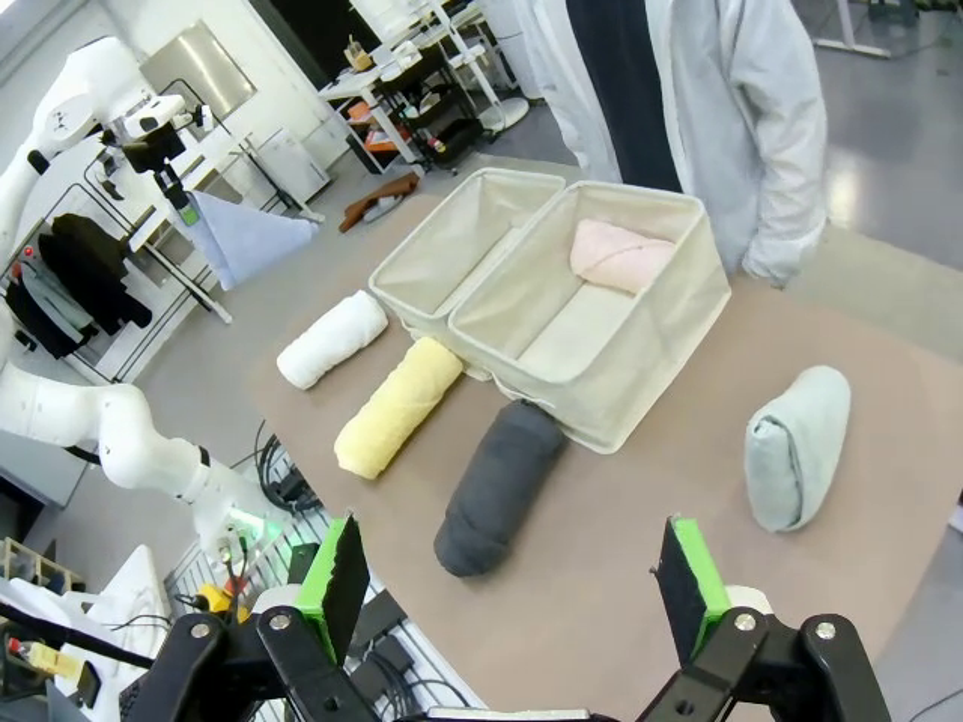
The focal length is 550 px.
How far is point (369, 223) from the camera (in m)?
3.28
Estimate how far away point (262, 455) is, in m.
1.11
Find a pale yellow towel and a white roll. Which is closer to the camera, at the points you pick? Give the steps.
Pale yellow towel: pixel (413, 390), depth ~ 74.2 cm
White roll: pixel (352, 324), depth ~ 92.2 cm
Compare the depths: 74.2 < 92.2
Closer to the camera: pale yellow towel
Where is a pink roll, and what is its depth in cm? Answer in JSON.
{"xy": [613, 256], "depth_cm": 69.3}
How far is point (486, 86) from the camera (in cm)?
302.7
